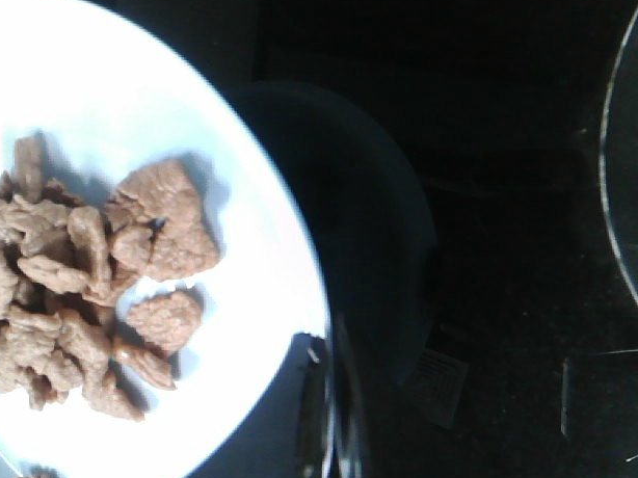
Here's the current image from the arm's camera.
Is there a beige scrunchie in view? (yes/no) no
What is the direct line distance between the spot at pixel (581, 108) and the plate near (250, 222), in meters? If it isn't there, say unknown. 0.099 m
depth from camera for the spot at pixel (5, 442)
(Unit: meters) 0.200 m
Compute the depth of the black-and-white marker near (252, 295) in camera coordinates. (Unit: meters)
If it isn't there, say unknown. unknown
